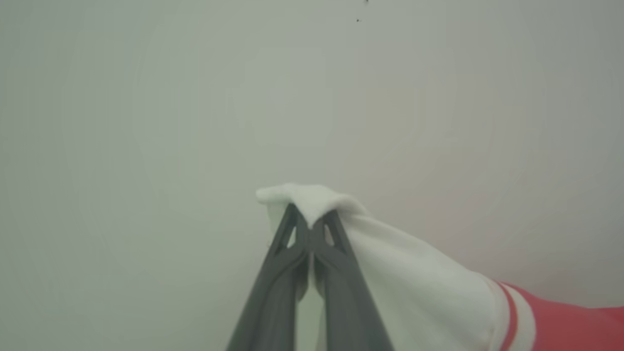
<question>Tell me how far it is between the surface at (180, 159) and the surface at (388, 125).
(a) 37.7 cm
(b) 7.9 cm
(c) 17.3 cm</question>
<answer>c</answer>
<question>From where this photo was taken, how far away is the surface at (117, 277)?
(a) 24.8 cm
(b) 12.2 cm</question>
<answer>a</answer>
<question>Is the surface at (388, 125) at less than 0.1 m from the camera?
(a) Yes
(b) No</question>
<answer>b</answer>
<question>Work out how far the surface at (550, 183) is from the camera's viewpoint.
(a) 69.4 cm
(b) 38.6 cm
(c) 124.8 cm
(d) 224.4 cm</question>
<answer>b</answer>
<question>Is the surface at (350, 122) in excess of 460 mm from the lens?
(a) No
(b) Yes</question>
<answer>a</answer>
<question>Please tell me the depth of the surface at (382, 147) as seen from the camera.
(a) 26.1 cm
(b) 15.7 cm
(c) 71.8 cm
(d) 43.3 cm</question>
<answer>a</answer>
